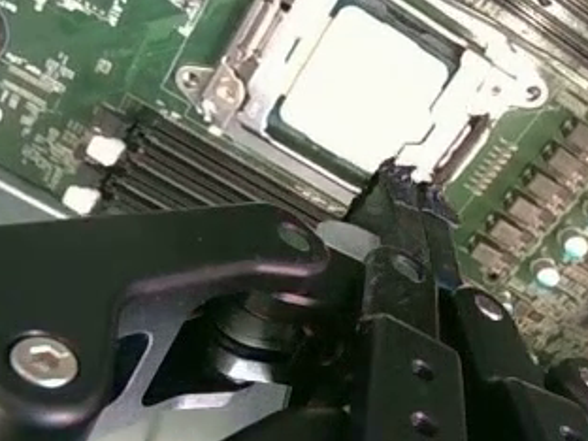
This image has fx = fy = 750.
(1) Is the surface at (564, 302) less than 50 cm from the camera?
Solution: Yes
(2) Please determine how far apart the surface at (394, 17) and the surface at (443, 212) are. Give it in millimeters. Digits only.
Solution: 93
